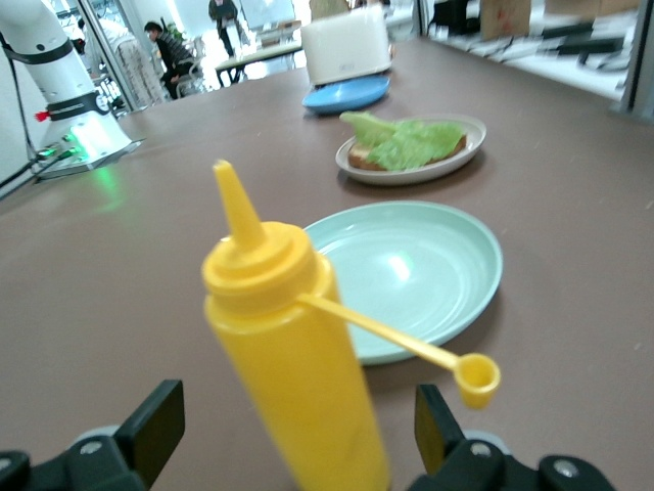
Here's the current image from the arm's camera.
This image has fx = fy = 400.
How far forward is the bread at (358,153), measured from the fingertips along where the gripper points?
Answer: 39.4 cm
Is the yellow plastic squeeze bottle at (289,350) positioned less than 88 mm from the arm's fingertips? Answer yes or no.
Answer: Yes
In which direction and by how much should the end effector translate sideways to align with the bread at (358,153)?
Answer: Right 5.3 cm
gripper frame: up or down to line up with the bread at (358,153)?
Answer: Up
